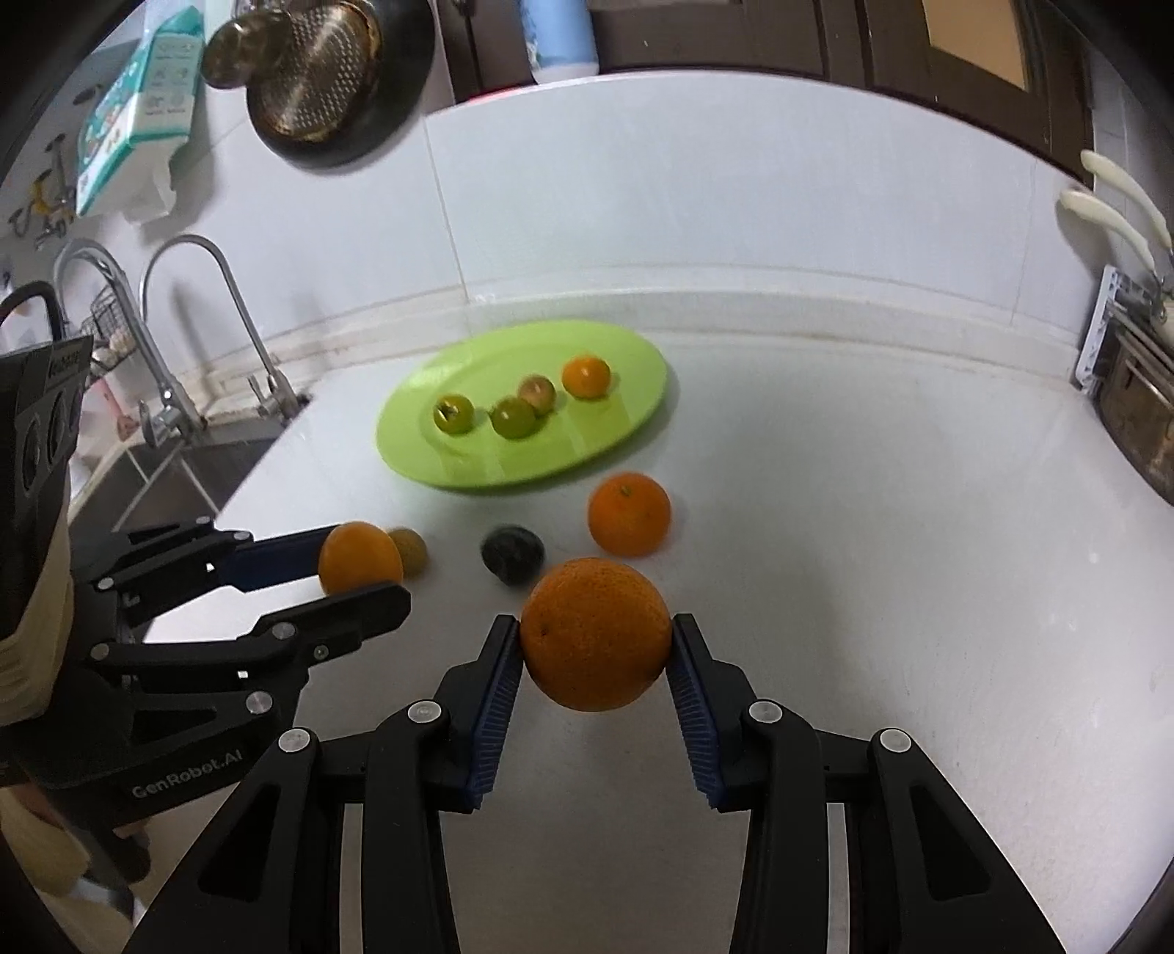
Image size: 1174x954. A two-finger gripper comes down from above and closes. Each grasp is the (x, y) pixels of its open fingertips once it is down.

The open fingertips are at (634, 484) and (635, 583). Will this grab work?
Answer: Yes

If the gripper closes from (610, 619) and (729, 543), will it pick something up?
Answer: No

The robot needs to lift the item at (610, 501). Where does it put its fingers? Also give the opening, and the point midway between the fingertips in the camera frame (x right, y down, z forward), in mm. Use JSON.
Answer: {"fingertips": [[569, 535], [691, 523]], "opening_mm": 61, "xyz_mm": [18, 12, 224]}

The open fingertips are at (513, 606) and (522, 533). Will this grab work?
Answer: Yes

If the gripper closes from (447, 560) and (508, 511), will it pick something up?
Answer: No

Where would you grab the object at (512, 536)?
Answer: [[484, 592], [547, 536]]

